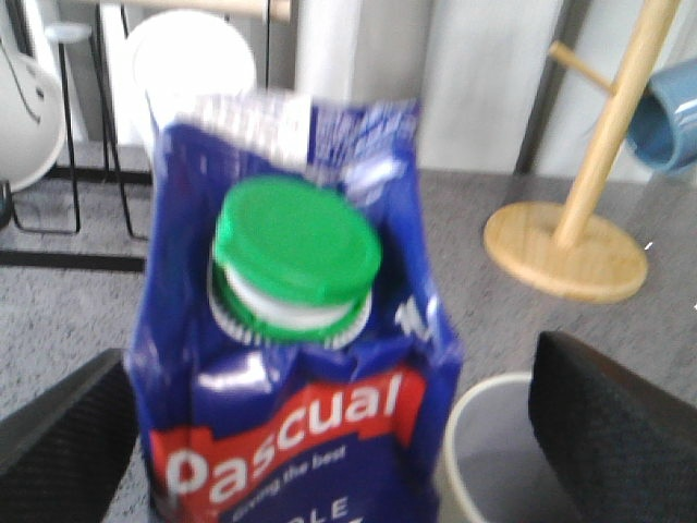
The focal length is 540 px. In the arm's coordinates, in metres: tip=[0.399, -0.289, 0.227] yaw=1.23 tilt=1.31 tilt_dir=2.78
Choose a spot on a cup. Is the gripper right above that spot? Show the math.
Cup: pixel (661, 133)
Where the gripper would land: (346, 392)
Error right in the image ~ 0.229 m
Error up in the image ~ 0.280 m
Image right, in the arm's axes = (cos(yaw), sin(yaw)) = (cos(1.23), sin(1.23)) = (0.334, 0.942)
Image up, in the arm's axes = (-sin(yaw), cos(yaw)) = (-0.942, 0.334)
Move = error right * image right + error up * image up = 0.229 * (0.334, 0.942) + 0.280 * (-0.942, 0.334) = (-0.187, 0.309) m
Target = tip + move = (0.399, -0.289) + (-0.187, 0.309) = (0.212, 0.020) m
Distance to move = sqrt((-0.187)**2 + 0.309**2) = 0.361 m
Lined up (within 0.02 m)? 0.361 >= 0.02, so no
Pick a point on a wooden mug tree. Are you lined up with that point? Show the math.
Wooden mug tree: pixel (570, 253)
Where the gripper would land: (346, 392)
Error right in the image ~ 0.204 m
Error up in the image ~ 0.276 m
Image right, in the arm's axes = (cos(yaw), sin(yaw)) = (cos(1.23), sin(1.23)) = (0.334, 0.942)
Image up, in the arm's axes = (-sin(yaw), cos(yaw)) = (-0.942, 0.334)
Move = error right * image right + error up * image up = 0.204 * (0.334, 0.942) + 0.276 * (-0.942, 0.334) = (-0.192, 0.284) m
Target = tip + move = (0.399, -0.289) + (-0.192, 0.284) = (0.207, -0.005) m
Distance to move = sqrt((-0.192)**2 + 0.284**2) = 0.343 m
Lined up (within 0.02 m)? 0.343 >= 0.02, so no
